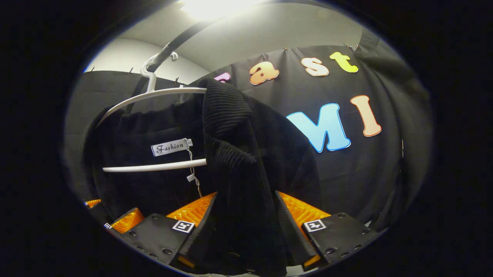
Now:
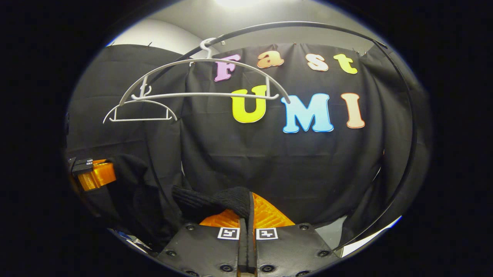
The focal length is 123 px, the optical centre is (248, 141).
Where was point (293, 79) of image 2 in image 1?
[294, 92]
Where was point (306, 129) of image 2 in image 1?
[320, 150]
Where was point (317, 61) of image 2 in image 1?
[315, 65]
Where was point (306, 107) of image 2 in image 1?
[316, 123]
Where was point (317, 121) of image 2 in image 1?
[332, 138]
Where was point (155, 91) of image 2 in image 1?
hidden
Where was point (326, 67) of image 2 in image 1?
[326, 71]
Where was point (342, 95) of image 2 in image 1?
[351, 100]
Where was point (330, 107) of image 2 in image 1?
[342, 117]
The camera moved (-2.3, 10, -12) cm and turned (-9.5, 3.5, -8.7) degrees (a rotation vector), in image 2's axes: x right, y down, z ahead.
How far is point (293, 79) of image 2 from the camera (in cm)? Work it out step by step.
Match in image 1: (294, 92)
Lens distortion: too large to triangulate
Estimated depth ≈ 77.0 cm
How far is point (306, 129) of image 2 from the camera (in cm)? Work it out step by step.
Match in image 1: (320, 150)
Lens distortion: too large to triangulate
Estimated depth ≈ 74.2 cm
